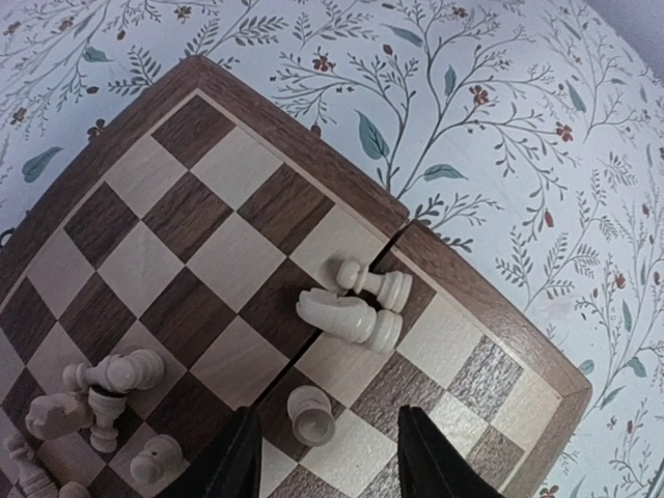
**Say the depth of the point at column 102, row 255. Round it. Tell me briefly.**
Maybe 13 centimetres.

**What is the Euclidean distance between the point at column 576, row 64 and the point at column 608, row 151? Round it. Tell me briefly.**
Just about 9 centimetres.

**Pick the nearer of the point at column 172, row 188 and the point at column 139, row 358. Answer in a sentence.**
The point at column 139, row 358 is nearer the lens.

**The point at column 576, row 64 or the point at column 201, row 460: which one is nearer the camera? Tell me briefly.**
The point at column 201, row 460, it seems.

**Tell me the distance between the point at column 172, row 188 and the point at column 102, row 255. Round it. Tell me briefly.**
Estimated: 4 centimetres.

**Estimate how far from the lens the point at column 359, row 314 is. Round it. Answer in a sentence.**
The depth is 12 centimetres.

**Need depth of the point at column 608, row 151 from the camera. Round it. Tell me briefly.**
22 centimetres.

